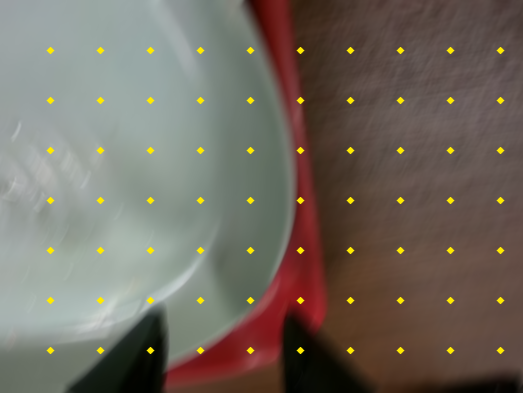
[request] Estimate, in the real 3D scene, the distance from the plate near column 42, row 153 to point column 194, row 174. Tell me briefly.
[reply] Straight line: 4 cm.
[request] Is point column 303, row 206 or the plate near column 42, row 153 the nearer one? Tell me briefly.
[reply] The plate near column 42, row 153 is closest.
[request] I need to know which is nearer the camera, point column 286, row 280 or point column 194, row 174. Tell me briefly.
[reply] The nearer one is point column 194, row 174.
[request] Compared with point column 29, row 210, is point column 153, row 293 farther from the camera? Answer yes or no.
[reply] Yes.
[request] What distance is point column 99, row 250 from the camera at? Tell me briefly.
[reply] It's 11 cm away.
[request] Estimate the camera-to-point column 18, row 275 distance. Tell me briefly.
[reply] Depth: 11 cm.
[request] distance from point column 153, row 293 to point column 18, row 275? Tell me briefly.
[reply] approx 4 cm
